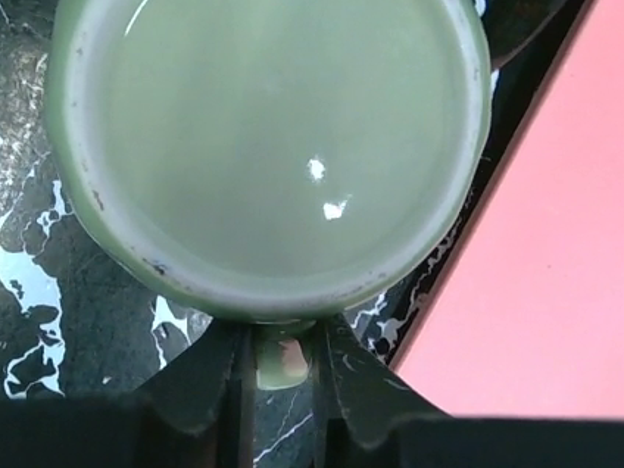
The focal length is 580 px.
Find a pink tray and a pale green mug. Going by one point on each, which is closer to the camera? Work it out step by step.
Pink tray: pixel (615, 245), depth ≈ 22.0 cm
Pale green mug: pixel (270, 75), depth ≈ 9.3 cm
Compare the depths: 9.3 < 22.0
Closer: pale green mug
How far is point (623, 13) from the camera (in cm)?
19.5
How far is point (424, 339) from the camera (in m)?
0.21
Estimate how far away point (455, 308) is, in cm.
21.3
